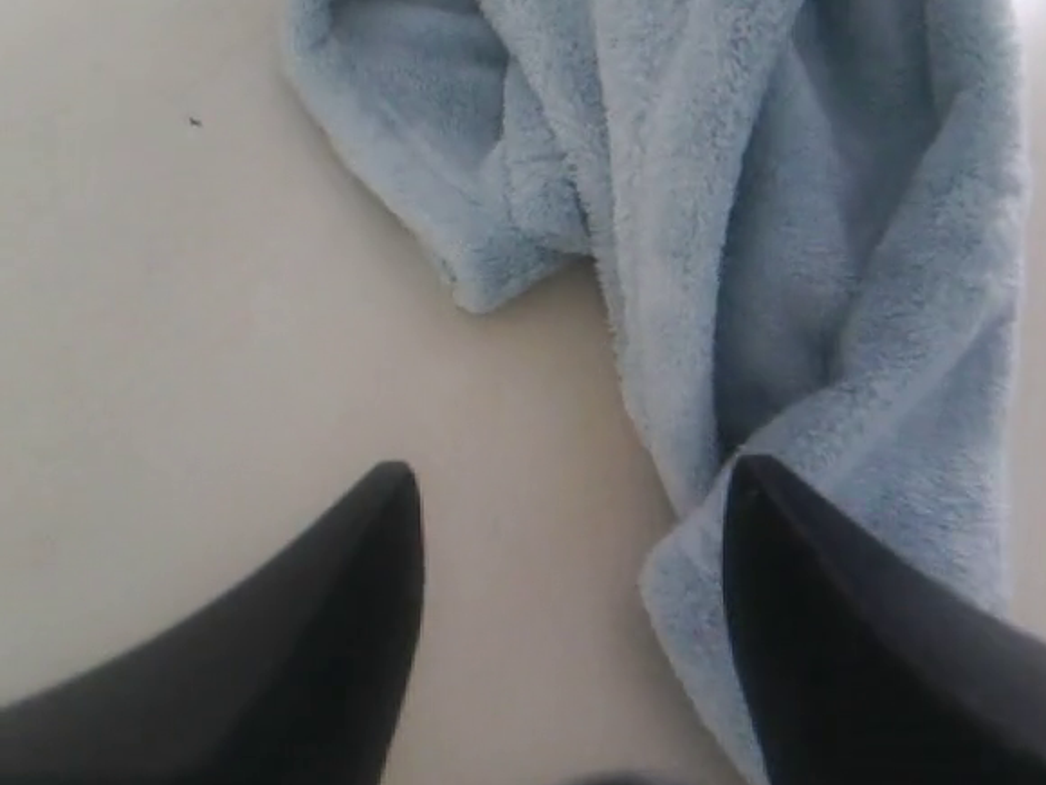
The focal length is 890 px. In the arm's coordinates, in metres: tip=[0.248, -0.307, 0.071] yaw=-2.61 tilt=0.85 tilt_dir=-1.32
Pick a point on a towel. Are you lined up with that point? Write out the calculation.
Towel: pixel (767, 125)
Going straight down, the gripper lands at: (461, 636)
Error right in the image ≈ 0.053 m
Error up in the image ≈ 0.107 m
Image right, in the arm's axes = (cos(yaw), sin(yaw)) = (cos(-2.61), sin(-2.61)) = (-0.862, -0.507)
Image up, in the arm's axes = (-sin(yaw), cos(yaw)) = (0.507, -0.862)
Move = error right · image right + error up · image up = 0.053 · (-0.862, -0.507) + 0.107 · (0.507, -0.862) = (0.009, -0.119) m
Target = tip + move = (0.248, -0.307) + (0.009, -0.119) = (0.257, -0.426) m
Length of the move = √(0.009² + (-0.119)²) = 0.119 m
Lined up (within 0.02 m)? 0.119 ≥ 0.02, so no
